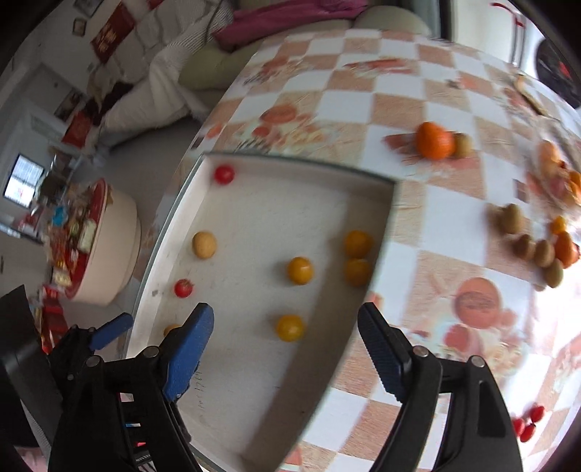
**Question:** need distance the yellow tomato near (289, 328) to the table near (363, 98)
[a] 0.793 m
[b] 0.262 m
[c] 0.456 m
[d] 0.151 m
**Answer:** [b] 0.262 m

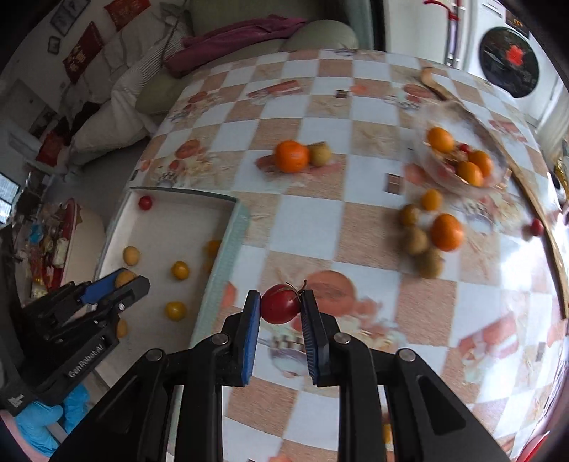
**Question:** need distance the surface at (192, 358) to the surface at (207, 264)
[a] 0.170 m
[b] 0.834 m
[c] 0.288 m
[d] 0.491 m
**Answer:** [a] 0.170 m

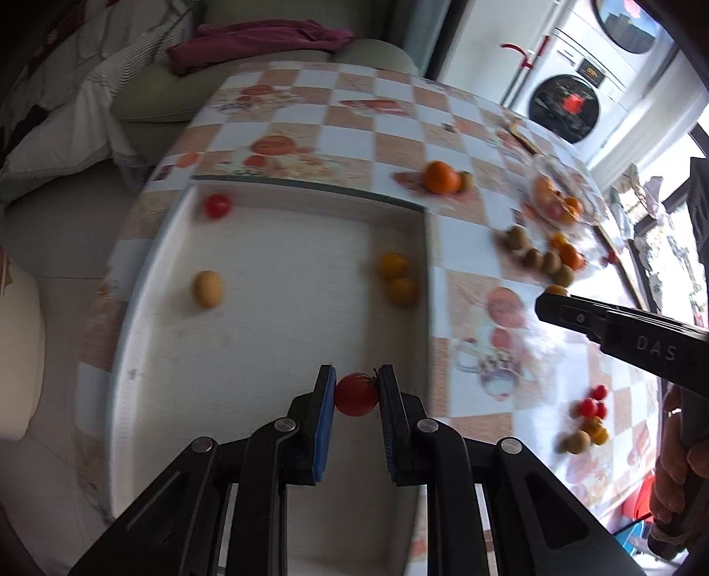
**Question:** need distance the white tray near (274, 350) to the tan fruit near (207, 288)
[a] 0.023 m
[b] 0.038 m
[c] 0.064 m
**Answer:** [c] 0.064 m

